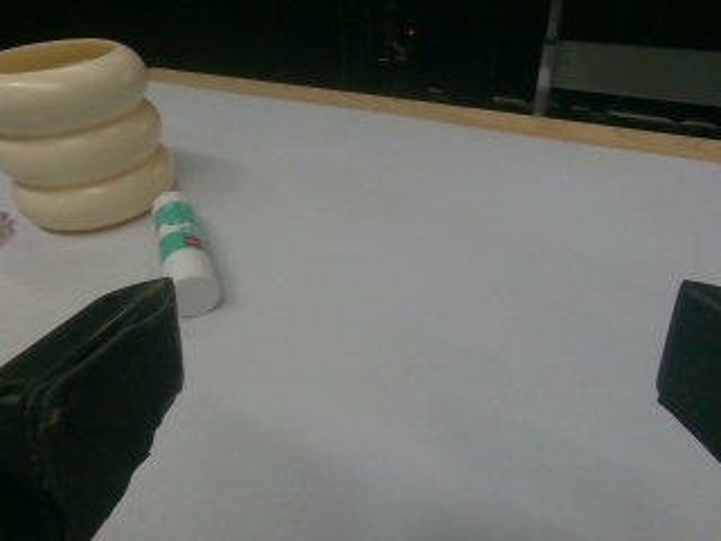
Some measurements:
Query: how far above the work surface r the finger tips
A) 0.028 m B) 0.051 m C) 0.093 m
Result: C
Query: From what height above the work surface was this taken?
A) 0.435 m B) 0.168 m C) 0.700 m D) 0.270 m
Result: B
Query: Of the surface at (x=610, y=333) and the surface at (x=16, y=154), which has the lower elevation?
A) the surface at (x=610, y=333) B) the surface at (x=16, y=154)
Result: A
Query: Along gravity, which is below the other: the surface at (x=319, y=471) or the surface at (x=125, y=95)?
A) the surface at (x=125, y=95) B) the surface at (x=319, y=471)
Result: B
